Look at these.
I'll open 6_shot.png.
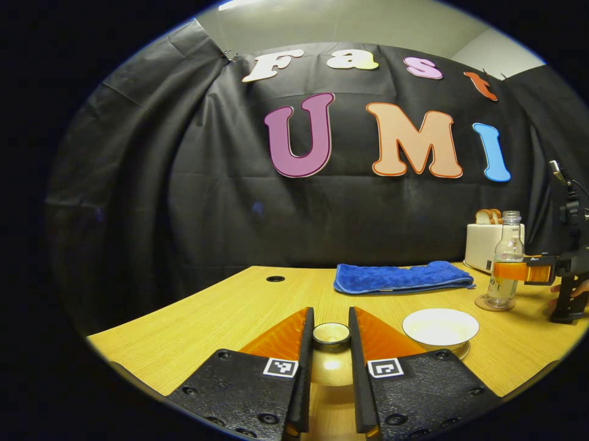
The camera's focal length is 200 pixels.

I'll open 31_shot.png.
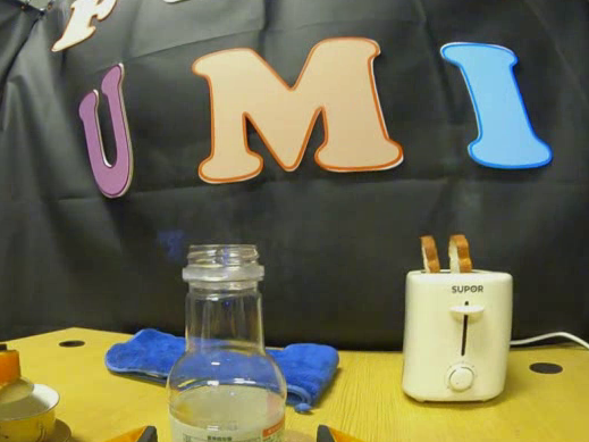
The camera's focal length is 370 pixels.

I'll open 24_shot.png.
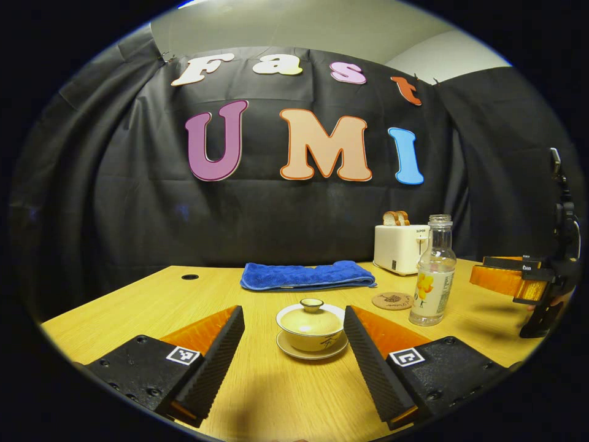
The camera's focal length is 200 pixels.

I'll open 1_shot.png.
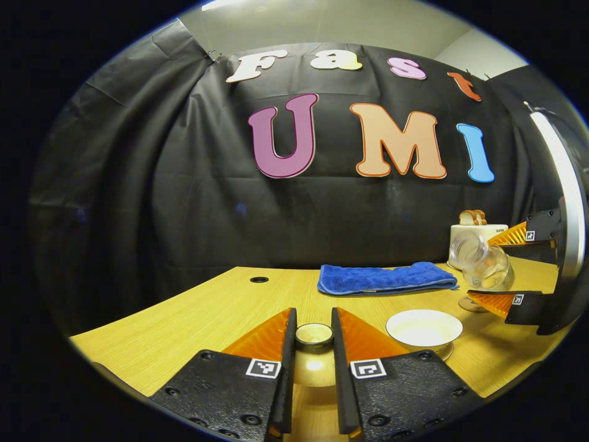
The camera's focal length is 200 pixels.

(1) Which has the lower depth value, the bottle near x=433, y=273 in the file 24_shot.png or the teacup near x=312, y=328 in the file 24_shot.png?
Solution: teacup
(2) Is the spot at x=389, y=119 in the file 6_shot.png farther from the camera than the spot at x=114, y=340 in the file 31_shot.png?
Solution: Nope.
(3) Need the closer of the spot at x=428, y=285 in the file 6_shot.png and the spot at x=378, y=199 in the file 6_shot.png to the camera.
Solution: spot at x=428, y=285 in the file 6_shot.png
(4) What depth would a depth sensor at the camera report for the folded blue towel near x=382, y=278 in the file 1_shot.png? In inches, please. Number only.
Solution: 14.6
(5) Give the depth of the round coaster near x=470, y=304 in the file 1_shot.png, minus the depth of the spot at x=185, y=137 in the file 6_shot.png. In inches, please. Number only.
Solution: -11.5
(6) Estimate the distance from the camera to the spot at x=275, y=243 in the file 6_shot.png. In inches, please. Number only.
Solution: 25.2
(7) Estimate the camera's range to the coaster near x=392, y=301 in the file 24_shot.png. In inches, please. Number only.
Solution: 12.4
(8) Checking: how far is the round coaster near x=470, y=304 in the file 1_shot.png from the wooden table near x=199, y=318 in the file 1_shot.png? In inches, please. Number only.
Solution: 18.3
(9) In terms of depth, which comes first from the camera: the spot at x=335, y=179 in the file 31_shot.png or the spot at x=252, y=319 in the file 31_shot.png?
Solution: spot at x=252, y=319 in the file 31_shot.png
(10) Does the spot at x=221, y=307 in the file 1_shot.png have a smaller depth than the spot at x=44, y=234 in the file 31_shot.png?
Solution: Yep.
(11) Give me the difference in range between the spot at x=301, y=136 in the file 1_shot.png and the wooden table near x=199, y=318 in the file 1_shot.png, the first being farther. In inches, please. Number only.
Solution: 11.0
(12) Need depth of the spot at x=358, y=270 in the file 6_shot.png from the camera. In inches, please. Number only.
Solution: 18.6
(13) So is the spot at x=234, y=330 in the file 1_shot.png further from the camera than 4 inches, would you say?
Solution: Yep.
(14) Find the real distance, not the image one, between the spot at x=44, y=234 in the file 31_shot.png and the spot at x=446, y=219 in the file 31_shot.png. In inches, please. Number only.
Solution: 37.6
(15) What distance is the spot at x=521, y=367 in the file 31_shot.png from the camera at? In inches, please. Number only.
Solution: 16.9
